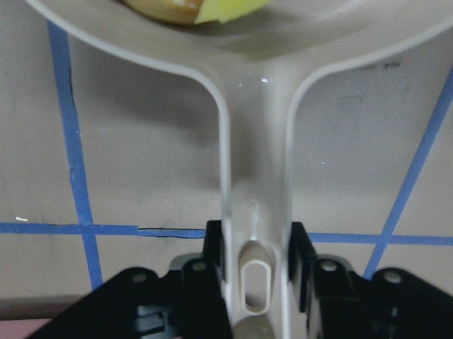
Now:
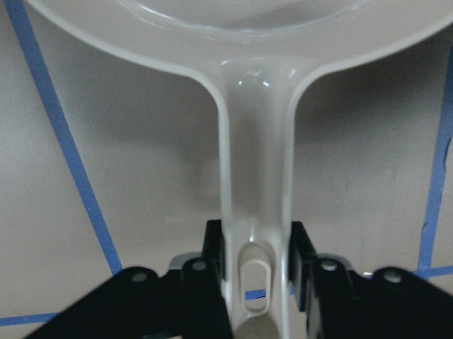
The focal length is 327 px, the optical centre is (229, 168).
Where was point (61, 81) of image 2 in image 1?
out of view
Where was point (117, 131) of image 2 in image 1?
out of view
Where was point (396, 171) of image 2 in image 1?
[14, 99]
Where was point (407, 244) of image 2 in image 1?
[56, 191]
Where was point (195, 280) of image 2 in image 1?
on the gripper
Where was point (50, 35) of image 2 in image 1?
out of view
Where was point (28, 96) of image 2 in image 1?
out of view
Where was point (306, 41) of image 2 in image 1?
out of view
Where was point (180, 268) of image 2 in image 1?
on the gripper
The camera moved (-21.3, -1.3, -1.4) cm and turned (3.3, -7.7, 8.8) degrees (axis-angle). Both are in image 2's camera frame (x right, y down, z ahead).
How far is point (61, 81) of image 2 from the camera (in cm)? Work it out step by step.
Match in image 1: out of view, so can't triangulate
Depth by eye ≈ 19.3 cm
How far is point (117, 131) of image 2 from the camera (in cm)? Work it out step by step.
Match in image 1: out of view, so can't triangulate
Depth by eye ≈ 20.6 cm
